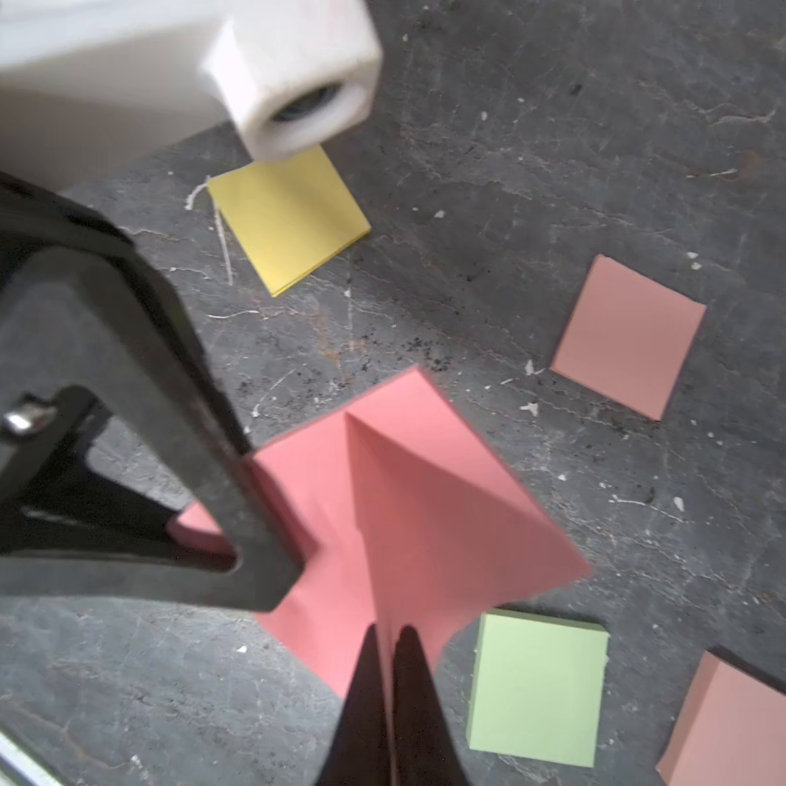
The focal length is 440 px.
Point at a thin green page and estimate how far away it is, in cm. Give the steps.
Pixel: (538, 656)
Edges: (474, 678), (601, 696)
Span in the image = √((601 − 474)² + (696 − 678)²) = 128 px
True span ≈ 8.0 cm
Depth = focal length × true span / span in the image = 440 × 8.0 / 128 = 27.5 cm
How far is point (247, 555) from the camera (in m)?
0.102
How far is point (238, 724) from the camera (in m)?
0.278
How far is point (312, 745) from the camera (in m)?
0.278
